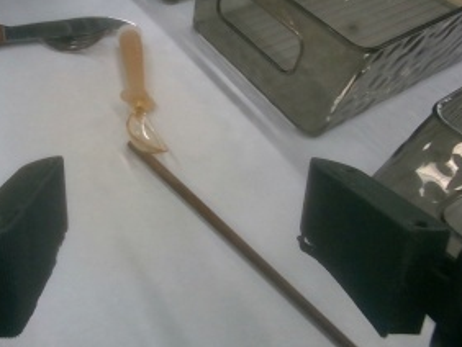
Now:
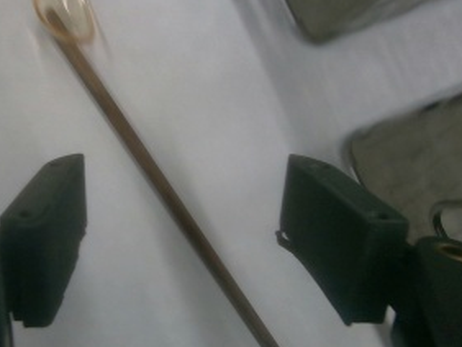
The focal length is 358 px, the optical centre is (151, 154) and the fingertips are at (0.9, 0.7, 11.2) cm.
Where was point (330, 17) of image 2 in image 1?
[316, 119]
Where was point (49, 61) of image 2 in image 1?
[137, 170]
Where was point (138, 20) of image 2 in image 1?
[191, 138]
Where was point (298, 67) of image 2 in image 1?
[307, 153]
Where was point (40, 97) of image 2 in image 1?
[134, 193]
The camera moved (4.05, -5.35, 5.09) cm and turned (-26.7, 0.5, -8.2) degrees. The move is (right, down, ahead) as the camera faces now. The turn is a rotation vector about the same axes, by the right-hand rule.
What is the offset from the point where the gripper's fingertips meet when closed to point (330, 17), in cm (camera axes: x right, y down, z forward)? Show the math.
Match in image 1: (316, 119)
Lens distortion: small
With the camera's turn undone = (316, 119) rotated by (26.7, -0.5, 8.2) degrees = (355, -41)
Shift in y = -41 - 17 = -58 px
Pixels from centre = -41 - 154 = -195 px
Depth = (focal length * move down - pixels from centre * move ahead) / shift = (358 * (-5.35) - (-195) * 5.09) / (-58) = (-1915.3 - (-992.55)) / (-58) = -922.75 / (-58) = 15.9 cm
Right of the camera = (x - centre x) * depth / focal length = (330 - 151) * 15.9 / 358 = 8.0 cm
Down from the camera = (y - centre y) * depth / focal length = (17 - 154) * 15.9 / 358 = -6.1 cm
From the fingertips = (right, down, depth) - fingertips = (8.0, -6.1, 15.9) - (0.9, 0.7, 11.2) = (7.1, -6.8, 4.7) cm
Between the fingers? no
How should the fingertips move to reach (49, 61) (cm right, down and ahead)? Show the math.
Match in image 1: (137, 170)
Lens distortion: small
With the camera's turn undone = (137, 170) rotated by (26.7, -0.5, 8.2) degrees = (143, -9)
Shift in x = 143 - 49 = 94 px
Pixels from centre = 143 - 151 = -8 px
Depth = (focal length * move right - pixels from centre * move ahead) / shift = (358 * 4.05 - (-8) * 5.09) / 94 = (1449.9 - (-40.72)) / 94 = 1490.62 / 94 = 15.9 cm
Right of the camera = (x - centre x) * depth / focal length = (49 - 151) * 15.9 / 358 = -4.5 cm
Down from the camera = (y - centre y) * depth / focal length = (61 - 154) * 15.9 / 358 = -4.1 cm
From the fingertips = (right, down, depth) - fingertips = (-4.5, -4.1, 15.9) - (0.9, 0.7, 11.2) = (-5.4, -4.8, 4.7) cm
Between the fingers? no
